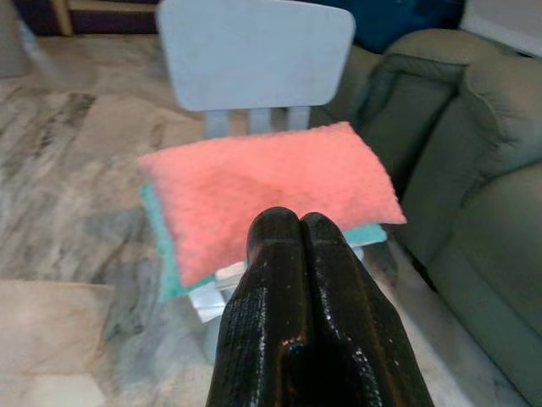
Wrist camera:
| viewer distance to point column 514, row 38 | 87.6 centimeters |
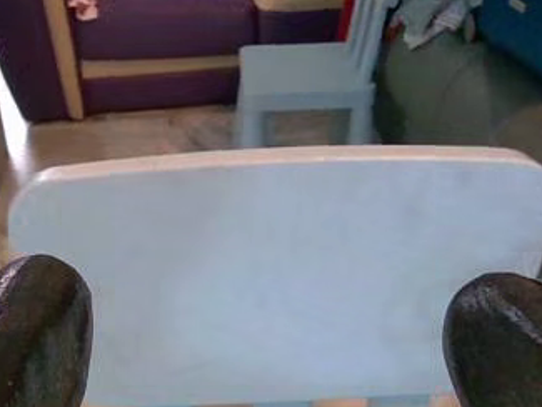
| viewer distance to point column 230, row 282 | 47.0 centimeters |
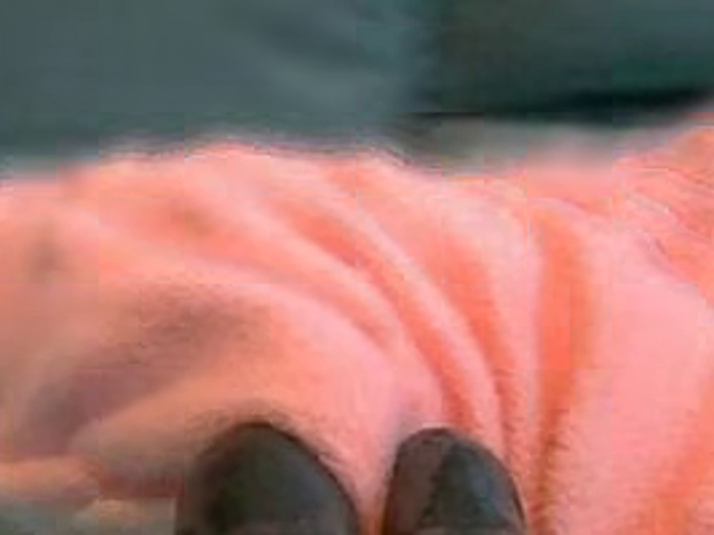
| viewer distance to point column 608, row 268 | 13.3 centimeters |
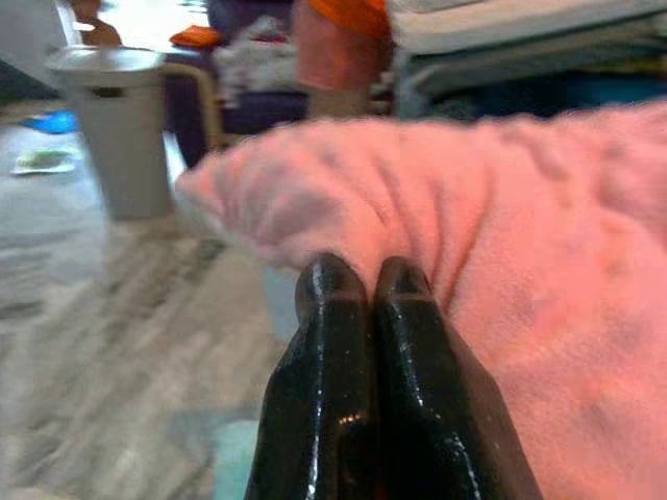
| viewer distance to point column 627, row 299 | 9.8 centimeters |
